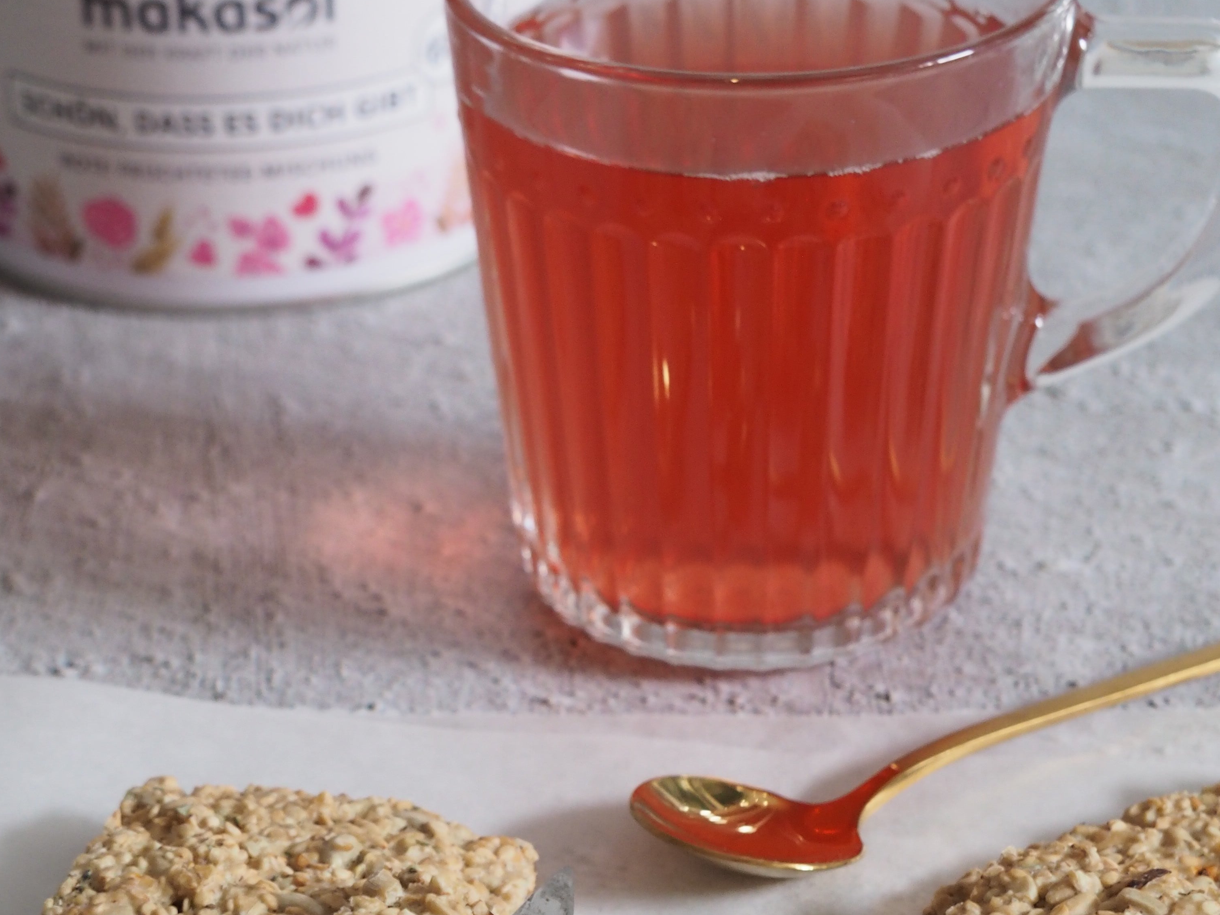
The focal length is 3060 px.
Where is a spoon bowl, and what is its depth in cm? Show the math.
Location: (751, 826)
Opposite edges: (630, 805), (861, 844)
Size in pixels = √((861 − 630)² + (844 − 805)²) = 234 px
True size ≈ 3.7 cm
Distance from the camera = focal length × true size ÷ size in pixels = 3060 × 3.7 ÷ 234 = 48.4 cm
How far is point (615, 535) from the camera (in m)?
0.52
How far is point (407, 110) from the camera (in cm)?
60.4
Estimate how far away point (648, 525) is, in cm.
50.8
